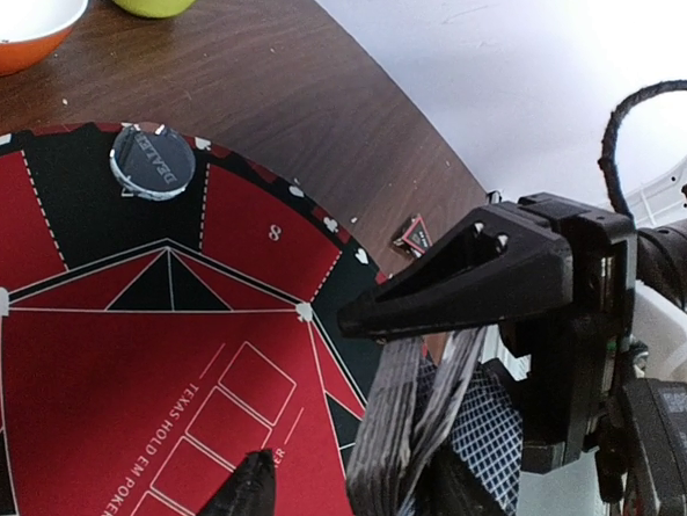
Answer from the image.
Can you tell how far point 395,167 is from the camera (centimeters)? approximately 48.1cm
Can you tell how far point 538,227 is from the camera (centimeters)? approximately 11.7cm
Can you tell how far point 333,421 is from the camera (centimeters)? approximately 25.6cm
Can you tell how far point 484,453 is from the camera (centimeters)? approximately 10.0cm
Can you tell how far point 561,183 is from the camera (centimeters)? approximately 66.0cm
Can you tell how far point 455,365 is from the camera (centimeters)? approximately 10.6cm
